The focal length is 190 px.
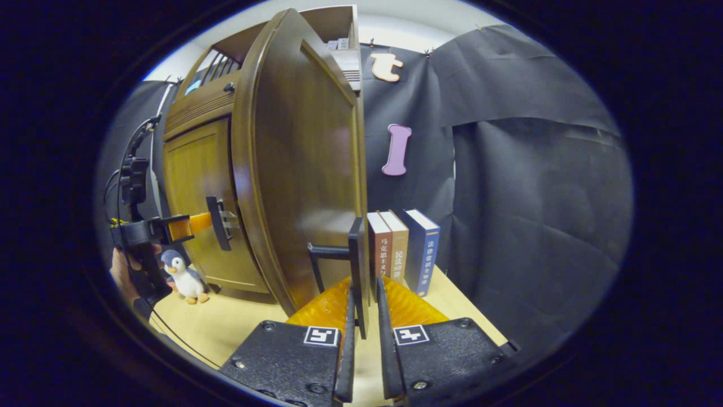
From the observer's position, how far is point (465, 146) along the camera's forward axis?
765 millimetres

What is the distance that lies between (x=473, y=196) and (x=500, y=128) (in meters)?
0.409

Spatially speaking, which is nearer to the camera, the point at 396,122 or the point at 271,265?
the point at 271,265

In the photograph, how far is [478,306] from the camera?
65.2 centimetres

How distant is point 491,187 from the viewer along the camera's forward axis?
0.604 meters

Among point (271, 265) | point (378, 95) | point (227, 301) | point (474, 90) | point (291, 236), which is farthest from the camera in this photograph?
point (378, 95)

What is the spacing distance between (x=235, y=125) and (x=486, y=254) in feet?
2.959

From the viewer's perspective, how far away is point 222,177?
29.8 cm

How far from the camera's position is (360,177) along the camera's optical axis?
34.2 cm

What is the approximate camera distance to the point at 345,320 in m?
0.079

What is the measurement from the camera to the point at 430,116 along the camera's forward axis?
894mm

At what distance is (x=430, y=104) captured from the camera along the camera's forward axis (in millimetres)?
873

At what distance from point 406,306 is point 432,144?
1049 mm

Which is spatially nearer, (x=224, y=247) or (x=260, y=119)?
(x=260, y=119)

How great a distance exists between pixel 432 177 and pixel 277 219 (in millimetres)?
1030

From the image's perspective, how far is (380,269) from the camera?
0.455 metres

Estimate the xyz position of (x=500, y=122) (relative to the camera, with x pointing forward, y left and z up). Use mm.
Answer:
(463, -524, 367)

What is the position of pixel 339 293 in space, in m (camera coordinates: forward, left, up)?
(0.113, 0.016, -0.067)

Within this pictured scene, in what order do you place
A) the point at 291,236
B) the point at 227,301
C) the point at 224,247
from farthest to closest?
the point at 227,301, the point at 224,247, the point at 291,236

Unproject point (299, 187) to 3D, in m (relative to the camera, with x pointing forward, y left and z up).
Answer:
(0.129, 0.048, 0.017)

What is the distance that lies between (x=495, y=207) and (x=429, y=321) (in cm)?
72.9

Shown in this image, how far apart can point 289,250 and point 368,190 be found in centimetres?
92.5

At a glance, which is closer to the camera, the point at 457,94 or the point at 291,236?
the point at 291,236
